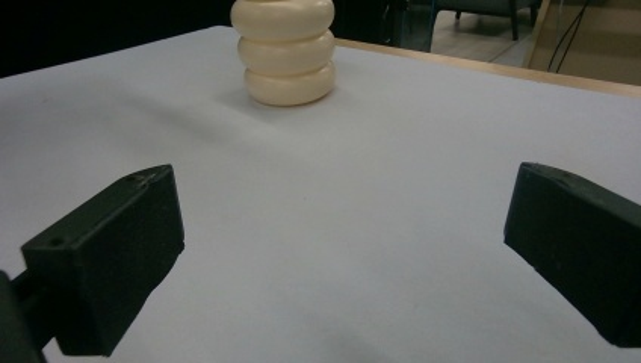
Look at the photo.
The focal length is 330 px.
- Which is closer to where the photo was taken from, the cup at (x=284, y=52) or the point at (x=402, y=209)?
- The point at (x=402, y=209) is closer to the camera.
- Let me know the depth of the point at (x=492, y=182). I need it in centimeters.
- Roughly 22.7 centimeters from the viewpoint.
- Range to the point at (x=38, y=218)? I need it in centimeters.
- Close to 22.6 centimeters.
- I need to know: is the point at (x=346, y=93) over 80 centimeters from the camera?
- nope
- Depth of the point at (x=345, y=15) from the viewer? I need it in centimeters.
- Its depth is about 142.8 centimeters.
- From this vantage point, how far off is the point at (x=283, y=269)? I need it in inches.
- That's 7.0 inches.
